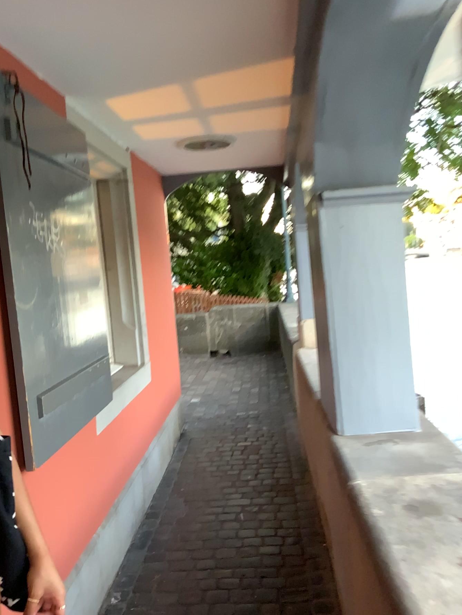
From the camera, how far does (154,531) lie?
2.90m

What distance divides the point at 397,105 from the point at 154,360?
8.53 feet

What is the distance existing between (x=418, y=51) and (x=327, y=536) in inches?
80.6

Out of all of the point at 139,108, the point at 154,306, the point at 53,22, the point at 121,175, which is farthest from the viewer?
the point at 154,306

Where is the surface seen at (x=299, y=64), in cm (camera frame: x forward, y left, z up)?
(174, -22, 78)

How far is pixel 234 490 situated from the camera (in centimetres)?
334

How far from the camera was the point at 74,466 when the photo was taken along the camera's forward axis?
216 centimetres

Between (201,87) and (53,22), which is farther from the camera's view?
(201,87)

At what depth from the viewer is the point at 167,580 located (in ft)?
8.09

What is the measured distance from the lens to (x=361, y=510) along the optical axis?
150 centimetres

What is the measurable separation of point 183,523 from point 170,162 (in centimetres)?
262

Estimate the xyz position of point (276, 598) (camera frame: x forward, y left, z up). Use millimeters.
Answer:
(2292, -185, -1201)

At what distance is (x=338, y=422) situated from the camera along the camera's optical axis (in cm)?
221

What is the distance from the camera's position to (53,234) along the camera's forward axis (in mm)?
1973

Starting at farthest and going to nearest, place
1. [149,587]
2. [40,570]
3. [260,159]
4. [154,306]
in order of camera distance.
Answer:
1. [260,159]
2. [154,306]
3. [149,587]
4. [40,570]

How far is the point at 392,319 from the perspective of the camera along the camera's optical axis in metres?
2.07

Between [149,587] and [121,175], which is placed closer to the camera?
[149,587]

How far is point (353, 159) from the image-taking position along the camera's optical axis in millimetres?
1955

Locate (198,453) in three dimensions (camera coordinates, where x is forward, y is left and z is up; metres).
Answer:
(4.01, 0.24, -1.06)

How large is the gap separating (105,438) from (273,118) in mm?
1904

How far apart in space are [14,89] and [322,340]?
155 centimetres

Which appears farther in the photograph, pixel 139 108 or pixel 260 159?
pixel 260 159

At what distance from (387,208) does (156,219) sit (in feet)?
7.98
